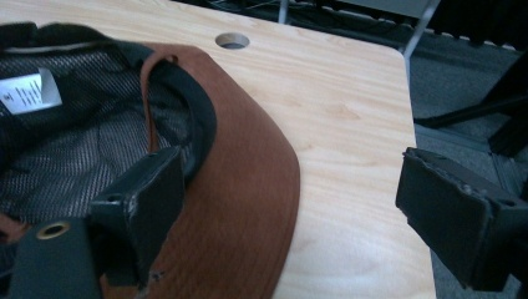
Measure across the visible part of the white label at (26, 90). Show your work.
Real size ≈ 2.7 cm
Edge pixels: (23, 76), (32, 111)
Apparent size = √((32 - 23)² + (111 - 76)²) = 36 px
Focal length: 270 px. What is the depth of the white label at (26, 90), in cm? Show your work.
Distance from the camera = focal length × real size / apparent size = 270 × 2.7 / 36 = 20.2 cm
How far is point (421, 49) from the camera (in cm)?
172.8
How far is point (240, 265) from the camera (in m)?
0.180
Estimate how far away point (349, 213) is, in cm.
22.7
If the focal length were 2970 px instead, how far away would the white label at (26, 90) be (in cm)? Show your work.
Distance from the camera = focal length × real size / apparent size = 2970 × 2.7 / 36 = 222.8 cm
